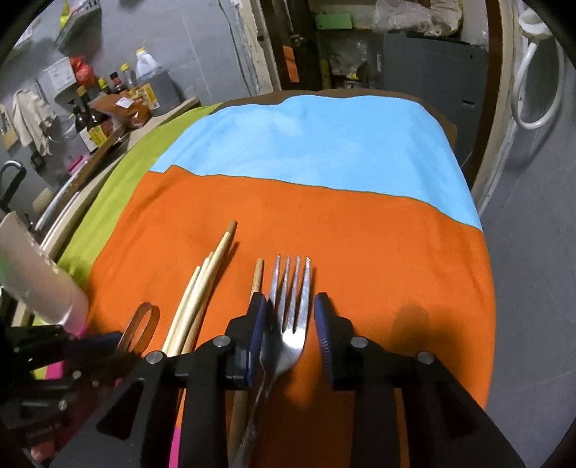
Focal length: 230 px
Relative to the camera, is the chopsticks seen at <201, 296> farther off than point <343, 326>?
Answer: yes
Range to the steel fork seen at <290, 311>?
Answer: Approximately 118 mm.
Need depth of point <309, 83> from the camera.
Answer: Roughly 1097 mm from the viewpoint.
Estimate how far from the lens point <193, 271> is.
Answer: It's about 149 mm away.
